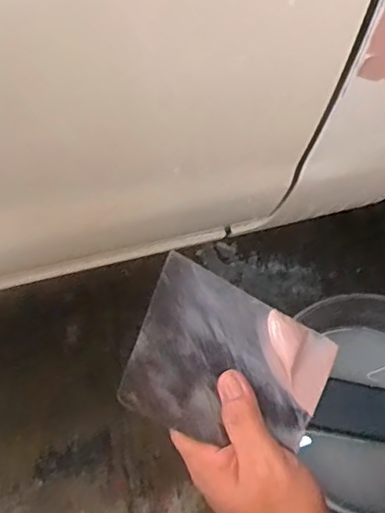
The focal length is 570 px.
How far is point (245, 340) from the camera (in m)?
0.359
